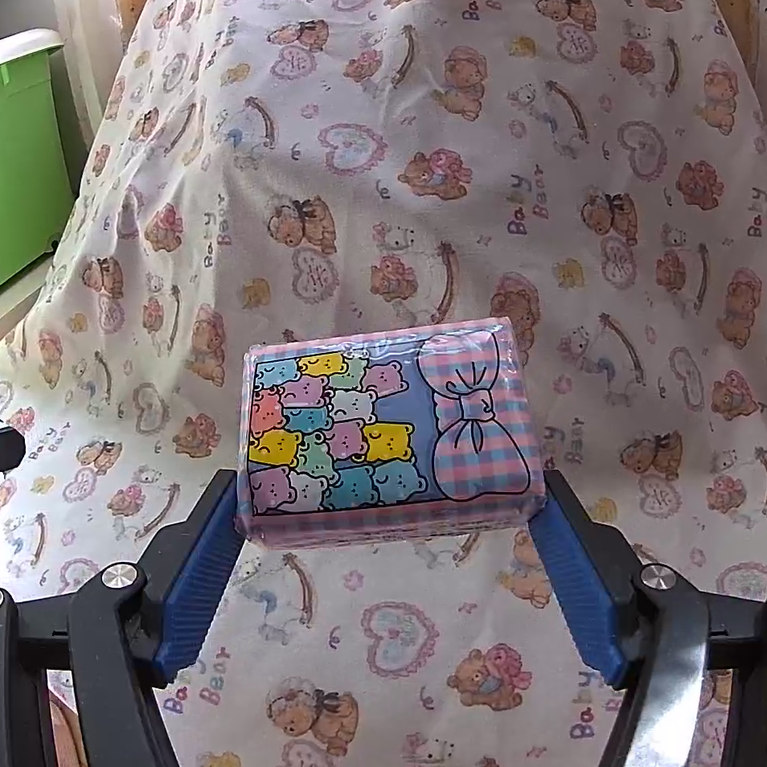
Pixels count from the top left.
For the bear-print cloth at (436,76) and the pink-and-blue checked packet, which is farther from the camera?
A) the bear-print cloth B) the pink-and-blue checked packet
A) the bear-print cloth

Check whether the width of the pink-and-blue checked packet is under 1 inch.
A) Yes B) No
B) No

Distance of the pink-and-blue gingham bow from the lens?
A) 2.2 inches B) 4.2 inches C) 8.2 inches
B) 4.2 inches

